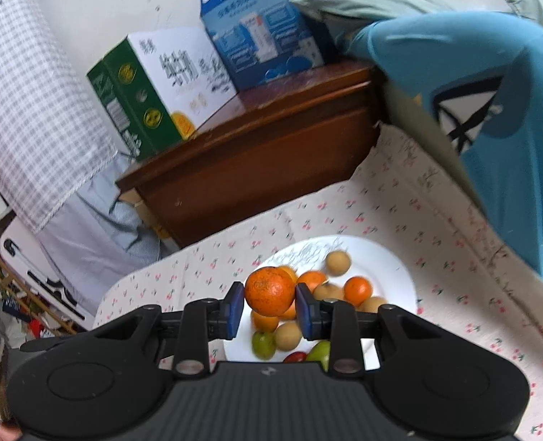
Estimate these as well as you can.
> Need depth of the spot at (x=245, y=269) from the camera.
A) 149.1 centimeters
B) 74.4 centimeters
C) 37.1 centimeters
C)
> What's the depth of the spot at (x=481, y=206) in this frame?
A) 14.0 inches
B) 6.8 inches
B)
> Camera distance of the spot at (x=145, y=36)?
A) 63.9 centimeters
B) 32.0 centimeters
B)
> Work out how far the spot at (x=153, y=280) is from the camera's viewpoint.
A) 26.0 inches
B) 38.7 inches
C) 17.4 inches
C)
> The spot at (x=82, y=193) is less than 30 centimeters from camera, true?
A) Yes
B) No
B)
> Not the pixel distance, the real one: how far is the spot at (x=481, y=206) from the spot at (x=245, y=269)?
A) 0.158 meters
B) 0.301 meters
B)
